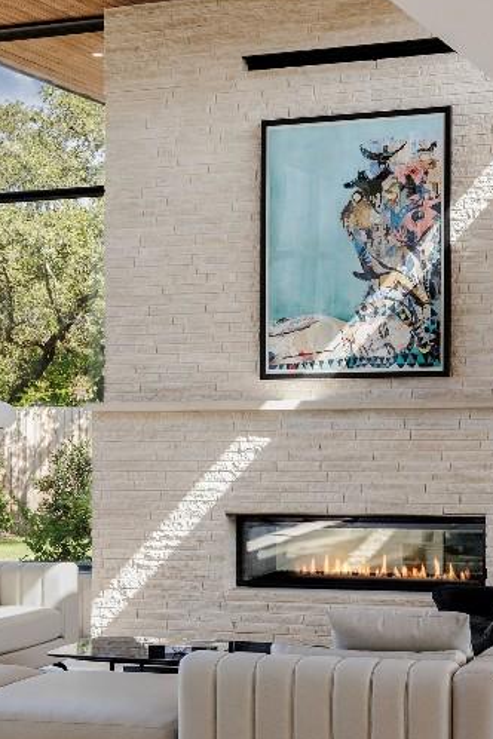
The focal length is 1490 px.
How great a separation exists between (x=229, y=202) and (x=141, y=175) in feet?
2.13

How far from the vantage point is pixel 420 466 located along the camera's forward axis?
29.3 feet

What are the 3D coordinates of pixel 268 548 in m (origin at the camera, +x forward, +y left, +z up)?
(9.38, -0.14, -1.13)

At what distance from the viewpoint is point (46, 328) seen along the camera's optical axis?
33.8 ft

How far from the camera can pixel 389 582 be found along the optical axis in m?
9.07

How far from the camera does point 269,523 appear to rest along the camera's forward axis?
937 cm

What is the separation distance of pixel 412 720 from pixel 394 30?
5.38 m

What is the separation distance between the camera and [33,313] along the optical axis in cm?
1033

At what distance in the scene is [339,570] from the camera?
30.2 feet

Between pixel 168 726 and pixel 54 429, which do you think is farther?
pixel 54 429

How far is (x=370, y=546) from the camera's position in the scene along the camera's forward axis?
9146mm

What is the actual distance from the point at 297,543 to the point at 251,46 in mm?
3150

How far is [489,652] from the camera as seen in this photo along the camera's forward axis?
5.15 metres

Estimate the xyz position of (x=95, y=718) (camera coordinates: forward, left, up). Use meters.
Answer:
(5.24, 0.53, -1.24)

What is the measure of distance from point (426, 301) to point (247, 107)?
1.74m

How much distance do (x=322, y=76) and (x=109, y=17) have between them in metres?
1.58

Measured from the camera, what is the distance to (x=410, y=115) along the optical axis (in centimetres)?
908

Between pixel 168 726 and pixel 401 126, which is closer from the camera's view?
pixel 168 726

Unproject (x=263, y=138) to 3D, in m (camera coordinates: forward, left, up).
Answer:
(9.41, -0.11, 1.45)

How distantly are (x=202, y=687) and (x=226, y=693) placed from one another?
0.09 metres
